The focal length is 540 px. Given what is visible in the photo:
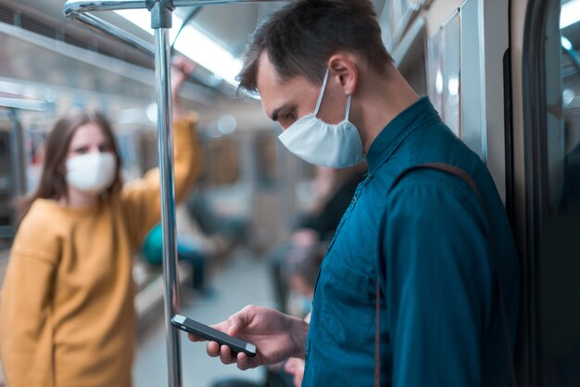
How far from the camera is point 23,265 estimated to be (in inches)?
71.8

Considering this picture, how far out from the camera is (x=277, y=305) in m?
4.92

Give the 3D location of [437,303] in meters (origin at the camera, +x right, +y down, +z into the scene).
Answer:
(0.21, 0.16, 0.77)

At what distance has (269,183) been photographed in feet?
29.8

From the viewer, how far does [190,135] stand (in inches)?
86.0

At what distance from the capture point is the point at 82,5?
1113 mm

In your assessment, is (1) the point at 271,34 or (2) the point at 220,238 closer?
(1) the point at 271,34

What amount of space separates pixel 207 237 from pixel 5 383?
6.01m

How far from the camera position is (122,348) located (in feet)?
6.49

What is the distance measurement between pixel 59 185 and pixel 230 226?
271 inches

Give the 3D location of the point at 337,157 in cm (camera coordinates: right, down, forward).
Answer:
(9, -7, 106)

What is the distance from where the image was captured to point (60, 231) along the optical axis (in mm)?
1891

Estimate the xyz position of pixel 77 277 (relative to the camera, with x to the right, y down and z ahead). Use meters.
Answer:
(-0.75, 0.30, 1.90)

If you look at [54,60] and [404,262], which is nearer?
[404,262]

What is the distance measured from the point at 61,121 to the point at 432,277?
172cm

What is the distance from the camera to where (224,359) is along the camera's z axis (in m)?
1.15

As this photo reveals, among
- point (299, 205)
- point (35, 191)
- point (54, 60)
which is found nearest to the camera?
point (35, 191)

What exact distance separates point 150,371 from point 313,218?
196cm

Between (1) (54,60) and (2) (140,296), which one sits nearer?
(1) (54,60)

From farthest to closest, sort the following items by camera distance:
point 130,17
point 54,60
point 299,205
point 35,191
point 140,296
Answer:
point 299,205, point 140,296, point 54,60, point 35,191, point 130,17

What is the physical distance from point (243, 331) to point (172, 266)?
0.79 ft

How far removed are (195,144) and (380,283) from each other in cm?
153

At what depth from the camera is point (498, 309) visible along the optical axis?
95 cm
